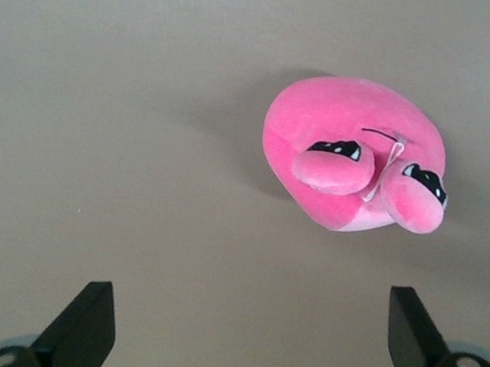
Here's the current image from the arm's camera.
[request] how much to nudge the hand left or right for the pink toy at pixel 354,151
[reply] Right: 6.5 cm.
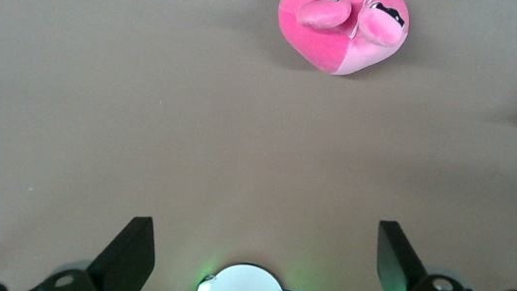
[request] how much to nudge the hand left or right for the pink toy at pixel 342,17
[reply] Right: 6.7 cm.
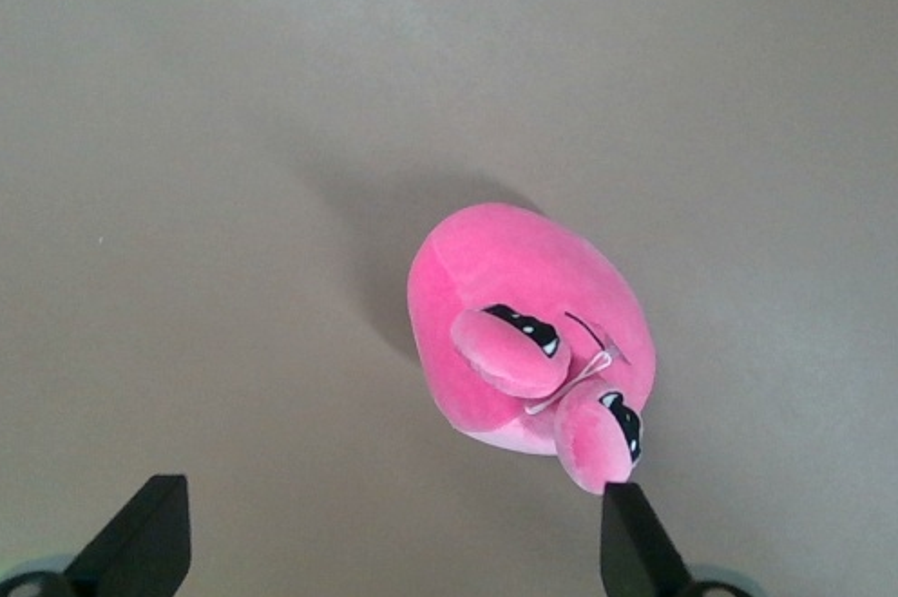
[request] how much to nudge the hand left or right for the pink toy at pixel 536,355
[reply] Right: 5.7 cm.
